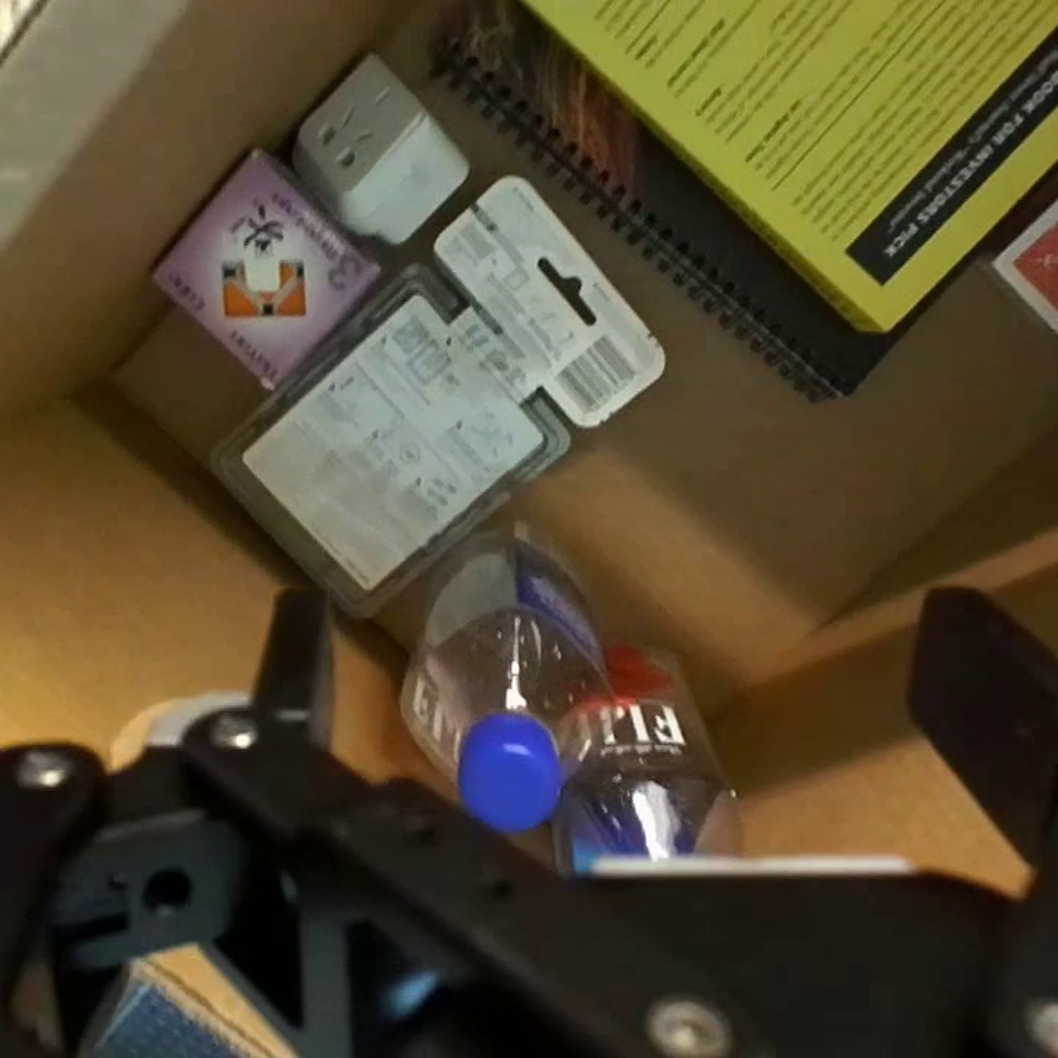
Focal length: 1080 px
The blue-capped bottle at x=504, y=663 reaches the yellow notebook at x=870, y=115 after moving, by the camera's directions, 13.3 centimetres right, 19.1 centimetres up and 3.9 centimetres forward.
Horizontal move in the image needed to bring the blue-capped bottle to the purple carton at x=263, y=274: left.
Toward the blue-capped bottle, the purple carton at x=263, y=274 must move in the image in this vertical direction: down.
